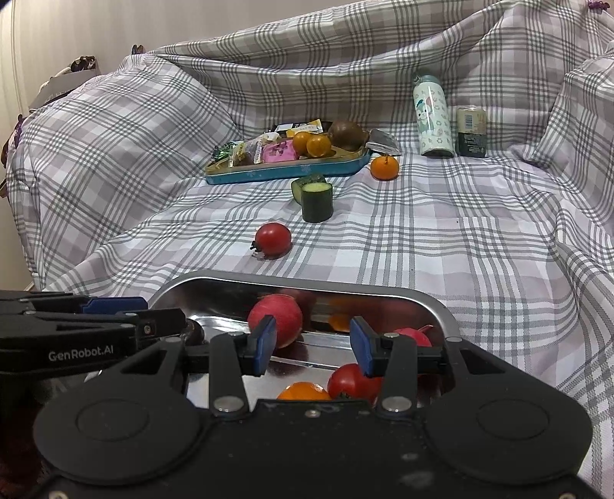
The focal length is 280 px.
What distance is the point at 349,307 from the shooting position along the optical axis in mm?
213

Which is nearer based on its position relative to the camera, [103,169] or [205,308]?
[205,308]

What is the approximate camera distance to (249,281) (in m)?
0.24

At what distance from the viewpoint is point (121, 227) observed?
425 millimetres

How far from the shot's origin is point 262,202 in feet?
1.30

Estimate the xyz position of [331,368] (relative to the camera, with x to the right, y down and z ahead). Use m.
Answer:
(0.012, 0.084, 0.196)

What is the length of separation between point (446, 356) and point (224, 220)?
0.34 m

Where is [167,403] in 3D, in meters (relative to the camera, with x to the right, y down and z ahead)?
(-0.033, 0.033, 0.051)

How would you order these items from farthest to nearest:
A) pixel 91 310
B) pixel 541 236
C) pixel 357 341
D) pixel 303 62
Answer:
pixel 303 62 → pixel 541 236 → pixel 91 310 → pixel 357 341

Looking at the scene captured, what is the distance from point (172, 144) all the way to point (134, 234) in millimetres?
222

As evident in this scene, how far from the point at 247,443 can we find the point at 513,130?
0.60 meters

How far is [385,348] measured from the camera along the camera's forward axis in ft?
0.32

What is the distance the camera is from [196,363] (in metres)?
0.08

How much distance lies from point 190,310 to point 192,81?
1.959 ft

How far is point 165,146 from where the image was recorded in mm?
487

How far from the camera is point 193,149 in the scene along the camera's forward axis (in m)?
0.54

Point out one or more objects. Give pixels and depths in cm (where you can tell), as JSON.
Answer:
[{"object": "orange fruit", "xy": [303, 392], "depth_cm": 15.0}, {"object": "blue tin tray", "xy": [284, 173], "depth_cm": 45.3}, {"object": "loose tomato", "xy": [273, 239], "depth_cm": 27.6}, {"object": "steel tray", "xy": [430, 303], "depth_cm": 19.2}, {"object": "red apple", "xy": [279, 318]}, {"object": "tangerine", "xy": [385, 167], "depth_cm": 39.1}]

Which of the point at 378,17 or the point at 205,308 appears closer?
the point at 205,308
